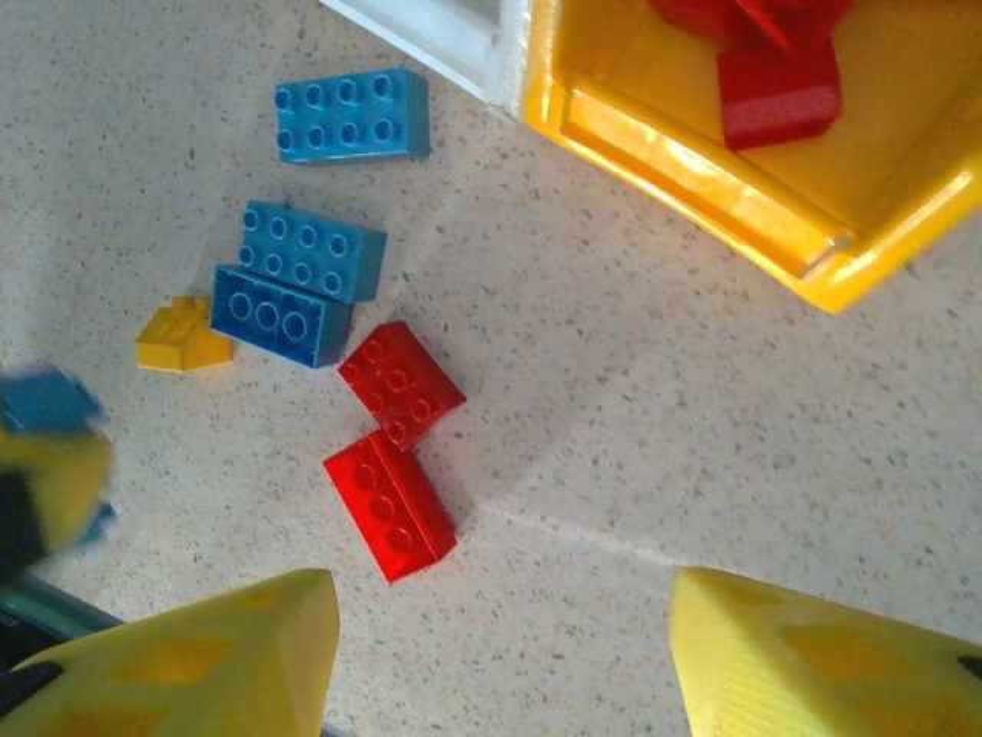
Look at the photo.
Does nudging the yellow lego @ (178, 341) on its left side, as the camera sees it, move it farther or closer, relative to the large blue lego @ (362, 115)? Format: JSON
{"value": "closer"}
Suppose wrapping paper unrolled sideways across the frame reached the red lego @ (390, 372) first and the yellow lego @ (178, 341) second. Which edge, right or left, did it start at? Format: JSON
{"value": "right"}
